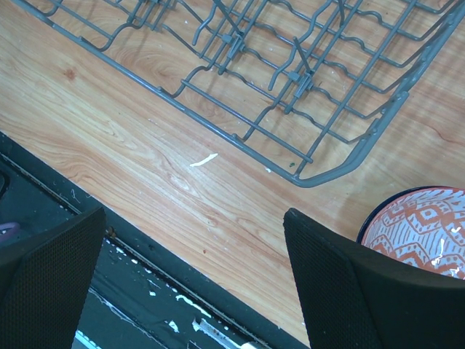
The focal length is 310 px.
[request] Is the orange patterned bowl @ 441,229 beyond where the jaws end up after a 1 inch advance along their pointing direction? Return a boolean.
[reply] True
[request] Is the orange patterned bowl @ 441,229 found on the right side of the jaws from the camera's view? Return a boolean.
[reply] True
